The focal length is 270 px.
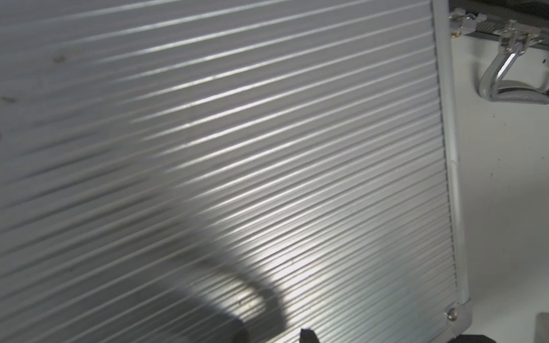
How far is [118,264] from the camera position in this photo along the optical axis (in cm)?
7.6

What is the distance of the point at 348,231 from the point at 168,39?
0.297 feet

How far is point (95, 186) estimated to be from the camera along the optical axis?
0.067m

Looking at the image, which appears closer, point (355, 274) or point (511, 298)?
point (355, 274)

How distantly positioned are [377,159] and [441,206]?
0.046 meters

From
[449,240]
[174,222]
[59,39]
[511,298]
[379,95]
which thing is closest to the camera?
[59,39]

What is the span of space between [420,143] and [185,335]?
0.118 metres

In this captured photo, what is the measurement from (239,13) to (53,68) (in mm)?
50

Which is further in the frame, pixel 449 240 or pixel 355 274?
pixel 449 240

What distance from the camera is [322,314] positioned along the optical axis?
0.116 meters

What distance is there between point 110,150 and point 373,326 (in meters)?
0.127

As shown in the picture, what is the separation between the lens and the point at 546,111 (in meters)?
0.263

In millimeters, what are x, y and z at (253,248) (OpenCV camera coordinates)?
(-8, 26, 97)

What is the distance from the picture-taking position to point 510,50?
20.5 cm

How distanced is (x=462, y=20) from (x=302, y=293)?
17.7 centimetres

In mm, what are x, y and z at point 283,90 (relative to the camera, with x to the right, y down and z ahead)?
(3, -24, 89)

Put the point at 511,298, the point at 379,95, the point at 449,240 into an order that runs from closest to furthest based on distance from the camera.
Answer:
1. the point at 379,95
2. the point at 449,240
3. the point at 511,298

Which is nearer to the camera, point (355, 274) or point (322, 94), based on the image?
point (322, 94)

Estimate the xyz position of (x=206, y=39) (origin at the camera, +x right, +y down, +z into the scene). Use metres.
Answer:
(-0.019, -0.034, 0.075)

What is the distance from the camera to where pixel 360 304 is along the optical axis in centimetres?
12.3

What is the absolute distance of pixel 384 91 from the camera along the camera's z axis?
4.31 inches

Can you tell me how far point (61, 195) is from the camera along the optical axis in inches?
2.50

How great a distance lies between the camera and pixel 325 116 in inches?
3.89
